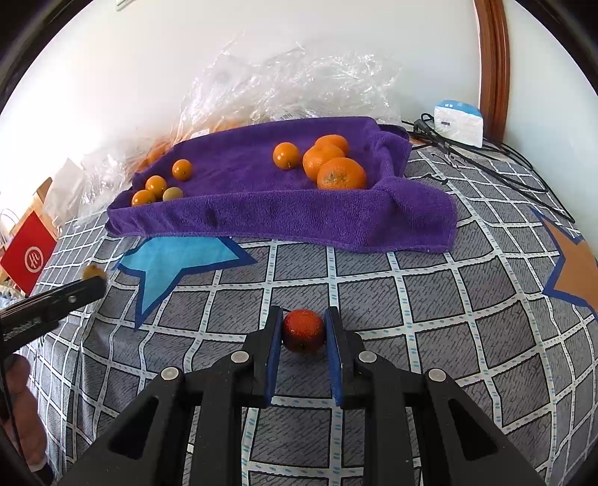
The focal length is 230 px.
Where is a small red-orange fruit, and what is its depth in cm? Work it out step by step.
Position in the image: (303, 330)
Opposite edges: (303, 308), (303, 353)
Span in pixels = 353 - 308 = 45 px
Physical span ≈ 2.2 cm
Depth = focal length × physical span / span in pixels = 230 × 2.2 / 45 = 11.2 cm
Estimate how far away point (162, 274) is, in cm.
17.4
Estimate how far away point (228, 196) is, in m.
0.169
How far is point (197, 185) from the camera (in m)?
0.264
